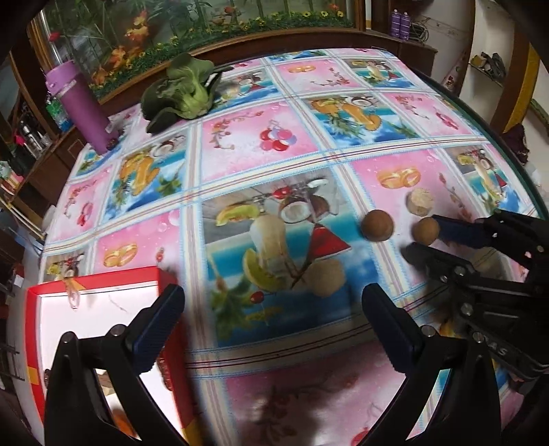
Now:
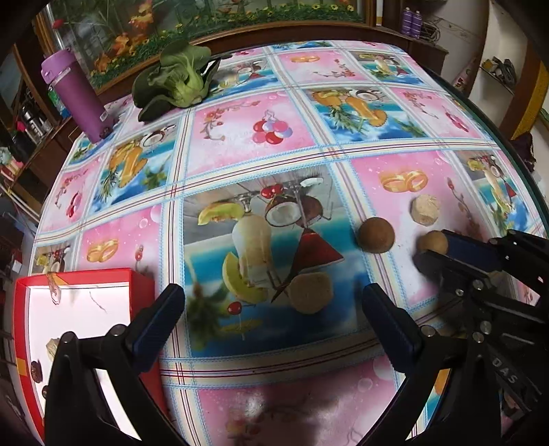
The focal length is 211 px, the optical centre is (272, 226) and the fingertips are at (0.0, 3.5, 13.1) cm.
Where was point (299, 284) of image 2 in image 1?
[314, 271]
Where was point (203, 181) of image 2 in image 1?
[219, 186]
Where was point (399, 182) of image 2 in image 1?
[394, 179]
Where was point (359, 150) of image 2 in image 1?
[358, 153]
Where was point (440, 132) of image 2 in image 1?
[431, 132]
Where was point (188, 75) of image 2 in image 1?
[194, 88]
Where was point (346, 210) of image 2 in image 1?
[349, 206]
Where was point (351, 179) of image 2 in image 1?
[352, 179]
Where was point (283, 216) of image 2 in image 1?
[294, 214]
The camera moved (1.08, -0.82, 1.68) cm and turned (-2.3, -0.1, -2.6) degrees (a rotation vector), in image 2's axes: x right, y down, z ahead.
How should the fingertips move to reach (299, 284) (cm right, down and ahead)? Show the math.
Match in image 1: (314, 271)
Lens distortion: small
Corrected for the turn = (314, 271) rotated by (2.3, 0.1, 2.6) degrees = (312, 264)
Shift in y = 264 − 284 = -20 px
Pixels from centre = 264 − 226 = 38 px
Depth = (focal length × move down − pixels from centre × move ahead) ÷ shift = (211 × (-0.82) − 38 × 1.68) ÷ (-20) = (-173.02 − 63.84) ÷ (-20) = -236.86 ÷ (-20) = 11.8 cm
Right of the camera ≈ 1.6 cm
Down from the camera ≈ 3.4 cm
From the fingertips = (right, down, depth) − fingertips = (1.6, 3.4, 11.8) − (0.0, 3.5, 13.1) = (1.6, -0.1, -1.3) cm
Between the fingers? yes
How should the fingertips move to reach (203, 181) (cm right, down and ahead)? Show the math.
Match in image 1: (219, 186)
Lens distortion: too large to triangulate
Depth by eye ≈ 17.0 cm
Right of the camera ≈ -5.8 cm
Down from the camera ≈ -3.8 cm
From the fingertips = (right, down, depth) − fingertips = (-5.8, -3.8, 17.0) − (0.0, 3.5, 13.1) = (-5.8, -7.3, 3.9) cm
Between the fingers? no
